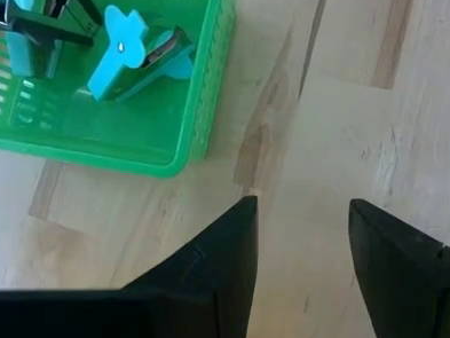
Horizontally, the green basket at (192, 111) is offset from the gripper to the left.
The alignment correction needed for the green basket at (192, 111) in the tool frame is 0.039 m to the left and 0.021 m up.
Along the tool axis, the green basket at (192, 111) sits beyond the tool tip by 0.040 m.
